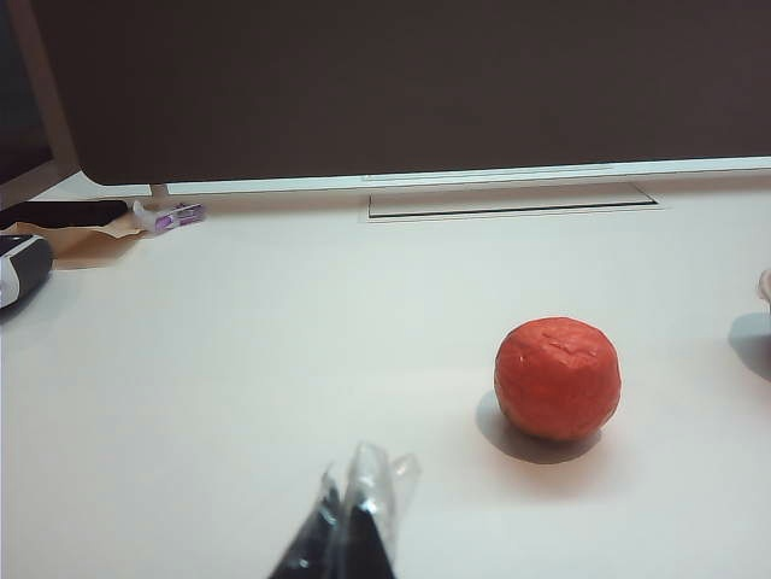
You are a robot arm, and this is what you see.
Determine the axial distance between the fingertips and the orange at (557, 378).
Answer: 17.5 centimeters.
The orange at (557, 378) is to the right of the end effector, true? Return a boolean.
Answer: True
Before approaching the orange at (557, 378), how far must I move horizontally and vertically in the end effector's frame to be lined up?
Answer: 9.6 centimeters to the right, 10.7 centimeters down.
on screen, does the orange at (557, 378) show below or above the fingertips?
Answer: Above.
